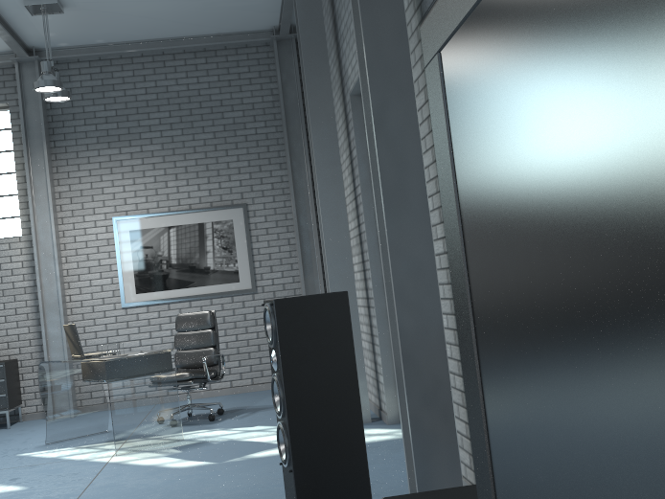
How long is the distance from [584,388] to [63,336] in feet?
29.1

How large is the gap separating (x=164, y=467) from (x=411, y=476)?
7.59 ft

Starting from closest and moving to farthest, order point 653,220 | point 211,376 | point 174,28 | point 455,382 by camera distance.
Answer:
point 653,220 → point 455,382 → point 211,376 → point 174,28

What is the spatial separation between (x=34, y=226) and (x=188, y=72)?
2.41 metres

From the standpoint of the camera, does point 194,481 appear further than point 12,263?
No

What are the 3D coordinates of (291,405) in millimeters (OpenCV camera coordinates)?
(-125, 480, 2609)

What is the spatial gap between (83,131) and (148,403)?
409 cm

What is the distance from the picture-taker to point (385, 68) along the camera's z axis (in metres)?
3.77

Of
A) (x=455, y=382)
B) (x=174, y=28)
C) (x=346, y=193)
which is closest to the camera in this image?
(x=455, y=382)

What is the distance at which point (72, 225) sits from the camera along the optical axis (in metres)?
9.38

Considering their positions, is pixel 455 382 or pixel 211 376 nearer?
pixel 455 382

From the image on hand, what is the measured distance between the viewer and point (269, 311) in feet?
8.69

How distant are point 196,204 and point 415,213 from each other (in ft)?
20.0

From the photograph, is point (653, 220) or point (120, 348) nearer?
point (653, 220)

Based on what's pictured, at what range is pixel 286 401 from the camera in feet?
8.55

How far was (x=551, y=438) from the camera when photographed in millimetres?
835

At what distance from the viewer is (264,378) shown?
9.50 m

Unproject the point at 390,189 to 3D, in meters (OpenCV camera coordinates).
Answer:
(0.26, -0.27, 3.74)

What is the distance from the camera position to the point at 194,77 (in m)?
9.61

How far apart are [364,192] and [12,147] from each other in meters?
5.04

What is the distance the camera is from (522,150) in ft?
2.71

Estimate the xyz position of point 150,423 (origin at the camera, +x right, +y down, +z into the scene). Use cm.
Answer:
(-139, 134, 651)

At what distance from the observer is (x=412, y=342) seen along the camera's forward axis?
3.72 m
